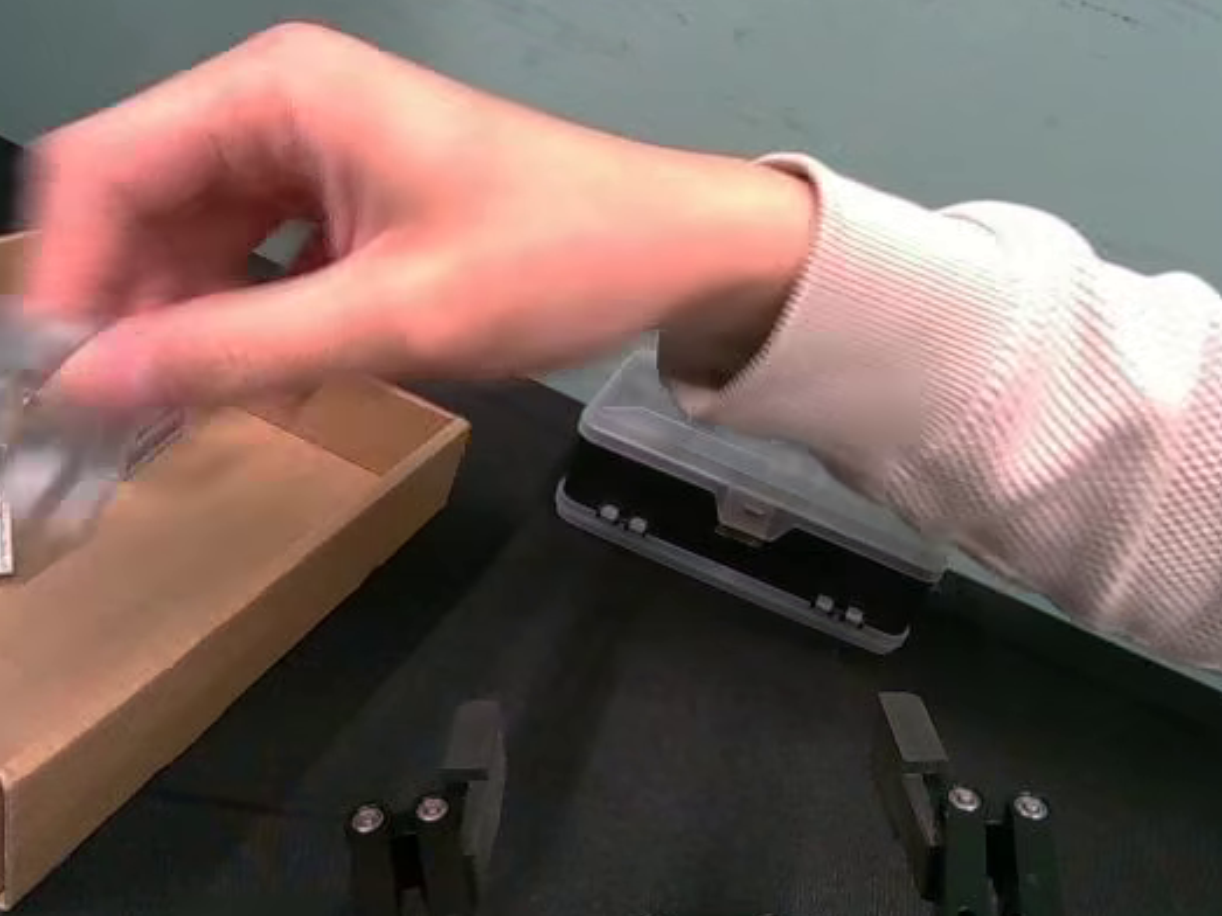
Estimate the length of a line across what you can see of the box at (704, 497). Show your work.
Actual size ~ 15.5 cm
Edge pixels: (581, 418), (908, 628)
Size in pixels = sqrt((908 - 581)**2 + (628 - 418)**2) = 389 px
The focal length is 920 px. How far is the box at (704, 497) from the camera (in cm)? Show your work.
Depth = focal length * actual size / size in pixels = 920 * 15.5 / 389 = 36.7 cm
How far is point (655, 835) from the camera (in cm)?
26.7
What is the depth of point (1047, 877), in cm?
12.5
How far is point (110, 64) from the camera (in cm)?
82.4
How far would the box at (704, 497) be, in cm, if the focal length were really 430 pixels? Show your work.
Depth = focal length * actual size / size in pixels = 430 * 15.5 / 389 = 17.1 cm
